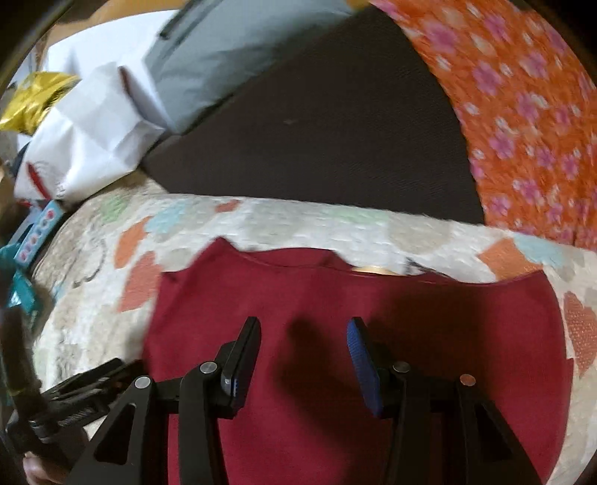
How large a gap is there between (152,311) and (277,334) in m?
0.156

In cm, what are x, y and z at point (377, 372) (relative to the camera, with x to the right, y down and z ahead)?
(2.8, 3.9, 7.4)

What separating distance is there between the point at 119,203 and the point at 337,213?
0.519 metres

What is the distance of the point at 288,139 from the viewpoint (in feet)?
0.864

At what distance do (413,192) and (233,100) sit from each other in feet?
0.891

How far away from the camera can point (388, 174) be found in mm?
243

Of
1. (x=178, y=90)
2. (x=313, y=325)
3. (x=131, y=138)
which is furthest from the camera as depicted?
(x=131, y=138)

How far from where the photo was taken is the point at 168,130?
1.472 feet

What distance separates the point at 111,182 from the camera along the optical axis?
389 mm

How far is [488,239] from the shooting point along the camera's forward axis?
197mm

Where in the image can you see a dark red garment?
[377,334]

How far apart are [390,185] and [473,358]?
0.690ft

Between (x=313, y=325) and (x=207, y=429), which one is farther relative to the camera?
(x=313, y=325)

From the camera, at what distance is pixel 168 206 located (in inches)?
14.43

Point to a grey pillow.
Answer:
(231, 49)

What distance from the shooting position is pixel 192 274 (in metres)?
0.211

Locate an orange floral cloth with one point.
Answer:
[522,112]

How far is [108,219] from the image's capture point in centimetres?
39.9

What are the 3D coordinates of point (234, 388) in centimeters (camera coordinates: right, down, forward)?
(-2.2, 4.2, 6.9)
